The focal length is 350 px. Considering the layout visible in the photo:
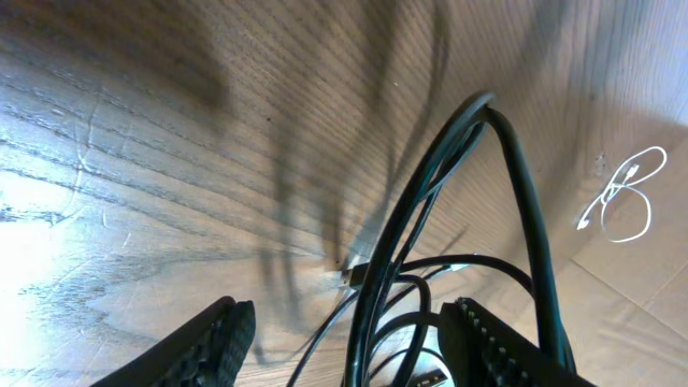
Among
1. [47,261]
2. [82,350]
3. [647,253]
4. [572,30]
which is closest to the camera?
[47,261]

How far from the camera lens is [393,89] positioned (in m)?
0.16

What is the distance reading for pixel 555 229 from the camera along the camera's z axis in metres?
0.56

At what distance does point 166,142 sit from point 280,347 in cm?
17.4

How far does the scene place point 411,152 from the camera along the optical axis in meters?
0.20

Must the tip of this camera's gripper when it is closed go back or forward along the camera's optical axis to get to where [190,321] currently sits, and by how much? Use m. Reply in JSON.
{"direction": "back", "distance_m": 0.019}

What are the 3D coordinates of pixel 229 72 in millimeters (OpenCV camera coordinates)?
(-37, -39, 111)

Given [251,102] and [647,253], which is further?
[647,253]

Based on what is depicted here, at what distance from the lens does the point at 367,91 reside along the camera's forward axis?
15.0 cm

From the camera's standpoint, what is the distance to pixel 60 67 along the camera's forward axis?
85 mm

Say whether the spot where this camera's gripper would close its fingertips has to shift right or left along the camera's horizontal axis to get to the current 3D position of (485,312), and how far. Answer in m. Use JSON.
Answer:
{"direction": "right", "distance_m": 0.034}

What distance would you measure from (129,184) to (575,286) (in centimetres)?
103.1

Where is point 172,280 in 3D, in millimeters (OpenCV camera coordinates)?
(-73, 36, 146)

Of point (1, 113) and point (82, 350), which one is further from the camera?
point (82, 350)

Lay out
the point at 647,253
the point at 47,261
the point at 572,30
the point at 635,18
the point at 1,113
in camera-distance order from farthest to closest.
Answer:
the point at 647,253 > the point at 635,18 > the point at 572,30 > the point at 47,261 > the point at 1,113

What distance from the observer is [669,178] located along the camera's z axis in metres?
0.81

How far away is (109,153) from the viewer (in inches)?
4.05

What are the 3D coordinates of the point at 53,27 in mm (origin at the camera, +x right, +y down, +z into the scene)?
(-68, -39, 81)

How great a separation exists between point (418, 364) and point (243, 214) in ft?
1.56

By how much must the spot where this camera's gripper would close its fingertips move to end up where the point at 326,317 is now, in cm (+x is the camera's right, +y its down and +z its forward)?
(-1.4, 5.5, 15.6)

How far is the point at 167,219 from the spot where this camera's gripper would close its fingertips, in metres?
0.08

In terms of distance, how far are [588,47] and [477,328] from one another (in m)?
0.27

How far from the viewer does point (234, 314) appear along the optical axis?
9.5 cm

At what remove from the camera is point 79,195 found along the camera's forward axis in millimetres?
105

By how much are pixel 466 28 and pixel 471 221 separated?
19.2 centimetres

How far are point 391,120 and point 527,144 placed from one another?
0.576 feet

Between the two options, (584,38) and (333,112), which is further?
(584,38)
